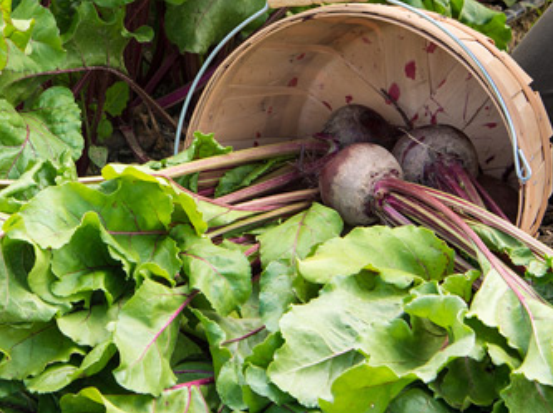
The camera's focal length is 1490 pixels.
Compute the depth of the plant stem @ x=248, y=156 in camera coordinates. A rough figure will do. About 139 cm.
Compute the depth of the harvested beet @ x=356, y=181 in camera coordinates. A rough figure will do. About 134 cm.
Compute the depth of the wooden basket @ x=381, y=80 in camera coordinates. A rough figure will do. About 148 cm.
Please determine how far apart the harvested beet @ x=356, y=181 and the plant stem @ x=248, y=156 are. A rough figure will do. About 11 cm.
